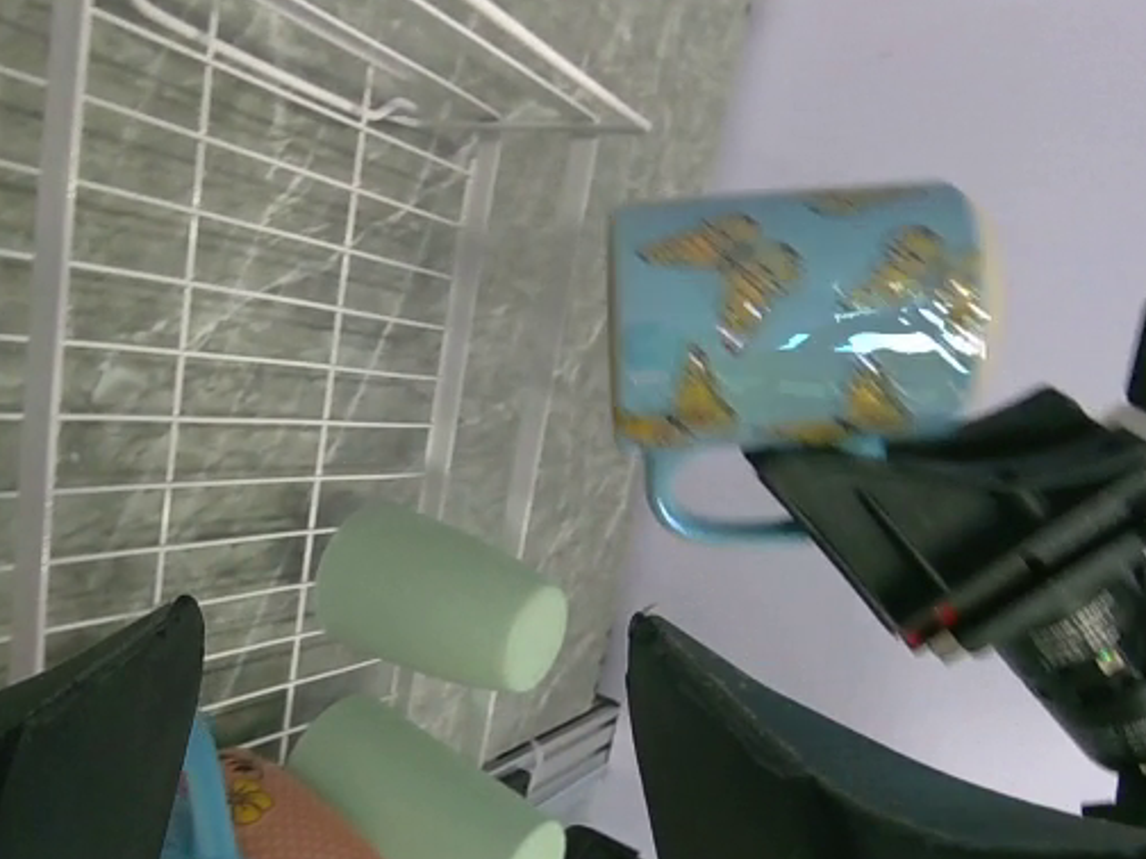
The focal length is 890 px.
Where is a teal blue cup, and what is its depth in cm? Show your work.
Position in the image: (803, 317)
Edge pixels: (613, 373), (988, 353)
Size in pixels = sqrt((988 - 613)^2 + (373 - 353)^2) = 376 px
Actual size: about 11.1 cm
Depth = focal length * actual size / size in pixels = 890 * 11.1 / 376 = 26.3 cm
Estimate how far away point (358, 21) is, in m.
0.424
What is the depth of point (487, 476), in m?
0.623
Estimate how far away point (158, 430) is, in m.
0.394
